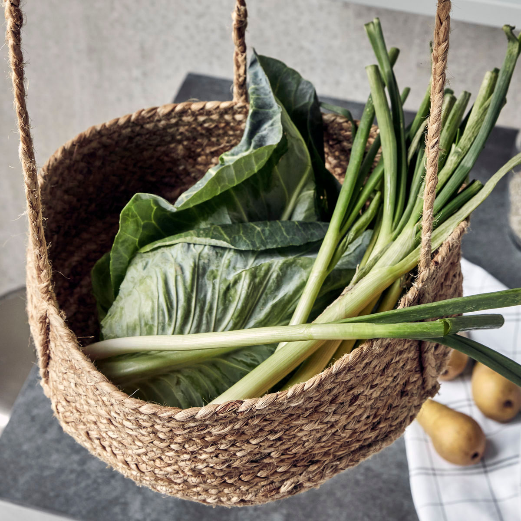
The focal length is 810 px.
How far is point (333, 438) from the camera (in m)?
0.578
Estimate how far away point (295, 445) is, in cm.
56.3
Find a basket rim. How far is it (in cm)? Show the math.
Pixel: (234, 403)
Edge pixels: (62, 147), (302, 397)
Apparent size = sqrt((302 - 62)^2 + (397 - 147)^2) = 347 px
Physical size ≈ 23.0 cm
Distance from the camera = focal length * physical size / apparent size = 810 * 23.0 / 347 = 53.7 cm
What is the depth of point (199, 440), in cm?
53.8
